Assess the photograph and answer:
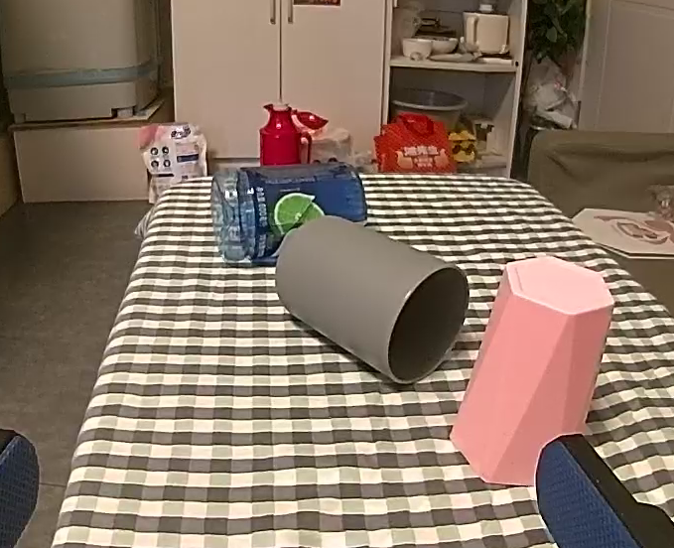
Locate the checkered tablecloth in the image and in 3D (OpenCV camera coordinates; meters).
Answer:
(308, 526), at (-0.011, 0.110, 0.251)

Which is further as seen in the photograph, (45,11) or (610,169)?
(45,11)

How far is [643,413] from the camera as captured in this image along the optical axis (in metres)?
0.31

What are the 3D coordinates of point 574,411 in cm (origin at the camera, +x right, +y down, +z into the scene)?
(10.9, 6.2, 25.9)

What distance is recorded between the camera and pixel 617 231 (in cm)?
106.0

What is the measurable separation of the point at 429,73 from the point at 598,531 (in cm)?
219.1

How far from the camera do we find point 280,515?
0.837 ft

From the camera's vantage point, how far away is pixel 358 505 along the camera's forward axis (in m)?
0.26

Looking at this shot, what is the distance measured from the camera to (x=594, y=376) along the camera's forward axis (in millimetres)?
257

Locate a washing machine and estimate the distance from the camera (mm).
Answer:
(75, 0), 1646 mm

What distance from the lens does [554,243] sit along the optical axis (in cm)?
52.2

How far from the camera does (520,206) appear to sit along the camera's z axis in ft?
1.97

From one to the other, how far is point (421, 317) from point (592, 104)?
2.10m

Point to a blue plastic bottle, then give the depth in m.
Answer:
(283, 204), 0.445 m

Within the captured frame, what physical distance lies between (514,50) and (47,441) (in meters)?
1.93

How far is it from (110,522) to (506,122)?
2.19m

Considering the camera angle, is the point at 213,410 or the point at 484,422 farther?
the point at 213,410

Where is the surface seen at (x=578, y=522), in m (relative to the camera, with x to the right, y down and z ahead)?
(0.041, 0.042, 0.092)

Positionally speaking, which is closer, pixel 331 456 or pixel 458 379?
pixel 331 456

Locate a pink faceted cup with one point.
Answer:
(532, 370)

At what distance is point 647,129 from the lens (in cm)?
175.3

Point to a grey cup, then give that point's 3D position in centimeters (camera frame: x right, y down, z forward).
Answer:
(373, 298), at (1.9, 1.3, 32.1)
